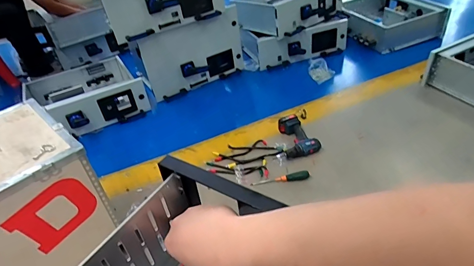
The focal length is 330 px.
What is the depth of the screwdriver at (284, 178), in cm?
124.4
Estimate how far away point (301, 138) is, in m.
1.355
